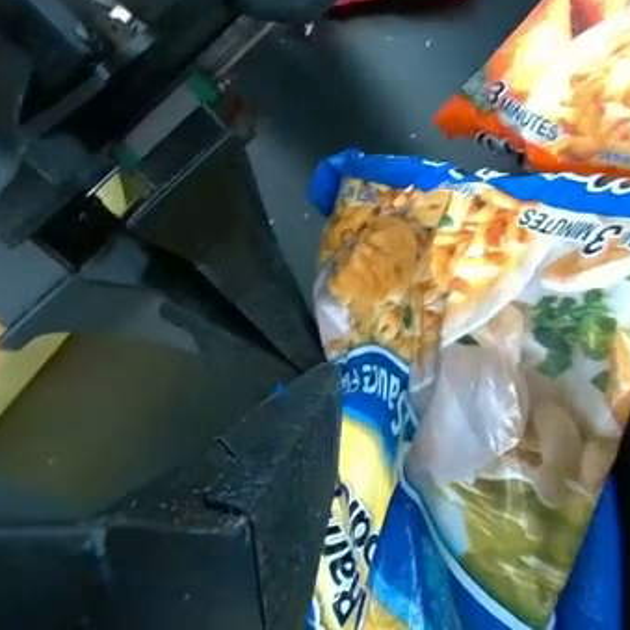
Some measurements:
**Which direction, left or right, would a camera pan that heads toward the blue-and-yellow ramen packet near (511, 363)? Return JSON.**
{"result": "right"}

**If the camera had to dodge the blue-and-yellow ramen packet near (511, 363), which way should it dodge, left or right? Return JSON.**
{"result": "left"}

